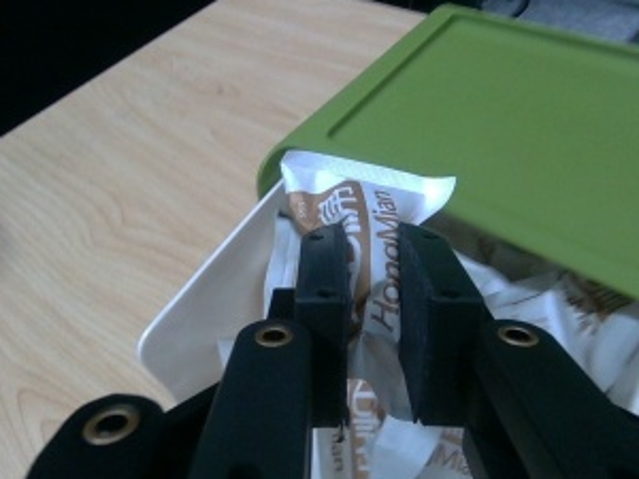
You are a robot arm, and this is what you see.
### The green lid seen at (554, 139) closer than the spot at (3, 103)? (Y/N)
Y.

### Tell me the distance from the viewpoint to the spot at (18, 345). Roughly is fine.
About 11 inches.

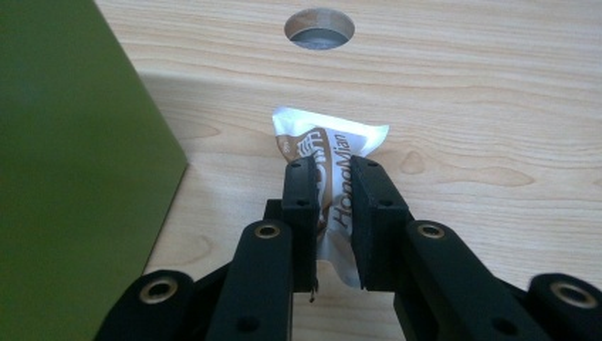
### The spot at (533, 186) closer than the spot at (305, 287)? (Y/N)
N.

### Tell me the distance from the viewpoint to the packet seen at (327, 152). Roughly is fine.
About 4 inches.

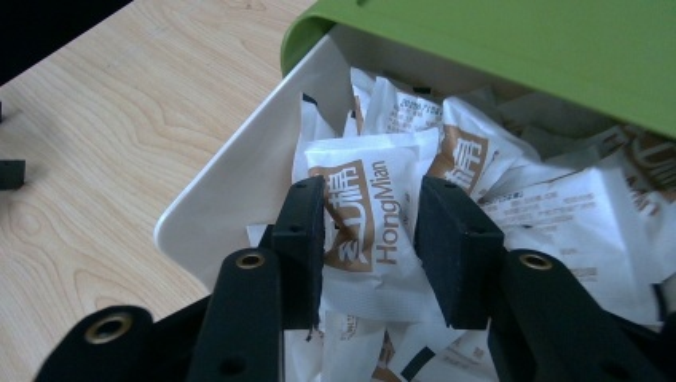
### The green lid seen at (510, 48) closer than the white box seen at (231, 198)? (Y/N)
Y.

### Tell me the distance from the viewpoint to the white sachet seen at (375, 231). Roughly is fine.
About 4 inches.

